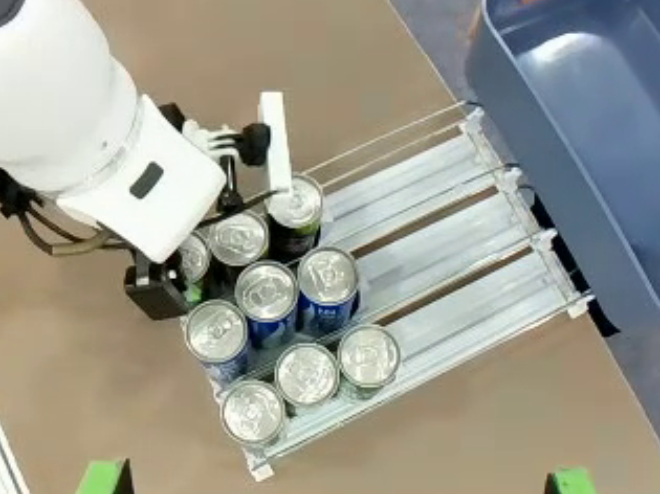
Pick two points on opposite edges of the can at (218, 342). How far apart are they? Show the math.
Actual size: about 4.9 cm
Edge pixels: (195, 357), (246, 324)
Apparent size = sqrt((246 - 195)^2 + (357 - 324)^2) = 61 px
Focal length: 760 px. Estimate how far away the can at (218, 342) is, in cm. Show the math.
Depth = focal length * actual size / apparent size = 760 * 4.9 / 61 = 61.0 cm
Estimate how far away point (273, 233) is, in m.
0.674
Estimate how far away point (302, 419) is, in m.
0.712
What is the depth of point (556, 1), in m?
0.614
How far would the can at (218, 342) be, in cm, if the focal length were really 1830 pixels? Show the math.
Depth = focal length * actual size / apparent size = 1830 * 4.9 / 61 = 147.0 cm
